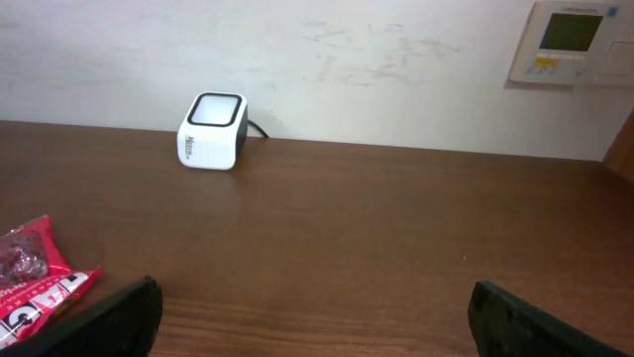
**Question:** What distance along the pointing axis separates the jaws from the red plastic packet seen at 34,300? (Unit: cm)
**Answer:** Still 11.0 centimetres.

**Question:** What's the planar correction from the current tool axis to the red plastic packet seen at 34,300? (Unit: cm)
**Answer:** It's 21.6 centimetres to the left and 11.7 centimetres down.

